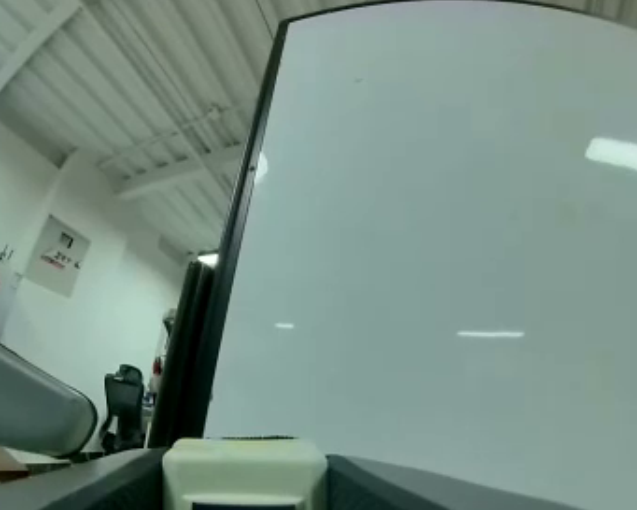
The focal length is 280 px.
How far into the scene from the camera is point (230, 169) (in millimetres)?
2216

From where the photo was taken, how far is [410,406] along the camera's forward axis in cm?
15.6

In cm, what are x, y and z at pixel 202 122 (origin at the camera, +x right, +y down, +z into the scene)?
(-83.0, -105.1, 201.2)

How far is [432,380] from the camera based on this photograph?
16.2 centimetres

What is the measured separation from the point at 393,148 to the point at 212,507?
28.7 cm

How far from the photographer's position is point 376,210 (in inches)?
9.16

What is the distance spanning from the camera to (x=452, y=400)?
155 millimetres

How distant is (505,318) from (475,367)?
40 mm

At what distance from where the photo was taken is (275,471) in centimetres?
6.9

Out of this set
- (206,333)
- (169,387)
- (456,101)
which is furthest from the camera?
(456,101)

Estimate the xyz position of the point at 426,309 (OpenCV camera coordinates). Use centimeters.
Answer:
(7.2, 3.3, 18.5)

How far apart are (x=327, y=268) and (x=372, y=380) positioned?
87mm

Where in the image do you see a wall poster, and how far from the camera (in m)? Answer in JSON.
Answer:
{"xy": [58, 255], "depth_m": 1.719}

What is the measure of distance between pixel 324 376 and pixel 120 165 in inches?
116.83

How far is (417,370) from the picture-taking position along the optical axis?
6.56 inches

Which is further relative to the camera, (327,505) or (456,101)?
(456,101)

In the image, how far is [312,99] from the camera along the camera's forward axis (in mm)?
335
